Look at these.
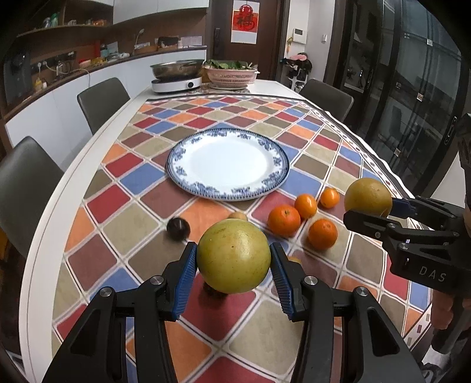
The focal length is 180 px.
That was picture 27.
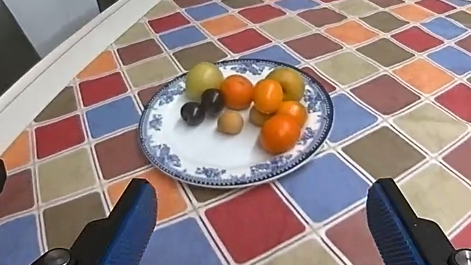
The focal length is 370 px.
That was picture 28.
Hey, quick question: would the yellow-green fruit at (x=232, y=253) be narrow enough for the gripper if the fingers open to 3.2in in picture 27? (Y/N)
Y

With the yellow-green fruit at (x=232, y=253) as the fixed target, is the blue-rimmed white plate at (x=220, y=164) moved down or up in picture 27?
down

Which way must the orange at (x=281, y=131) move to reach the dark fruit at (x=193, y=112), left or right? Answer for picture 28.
left

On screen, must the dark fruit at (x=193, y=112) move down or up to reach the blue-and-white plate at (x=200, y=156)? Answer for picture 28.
down

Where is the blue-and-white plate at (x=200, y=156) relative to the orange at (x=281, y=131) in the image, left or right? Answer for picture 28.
left

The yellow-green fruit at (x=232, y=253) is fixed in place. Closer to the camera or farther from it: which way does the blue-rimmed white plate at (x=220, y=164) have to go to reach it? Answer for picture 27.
closer

